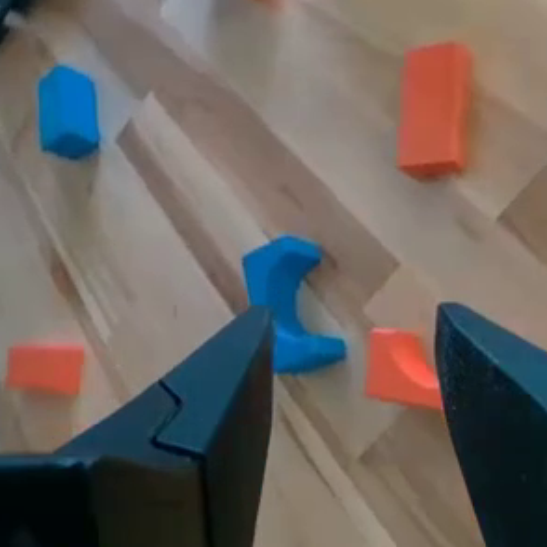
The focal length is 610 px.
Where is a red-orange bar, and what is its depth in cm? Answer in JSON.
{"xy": [434, 108], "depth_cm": 28.6}
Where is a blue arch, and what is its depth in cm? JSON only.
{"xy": [293, 307], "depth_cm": 31.3}
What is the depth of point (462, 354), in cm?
9.0
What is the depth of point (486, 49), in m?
0.295
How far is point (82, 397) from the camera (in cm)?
39.1
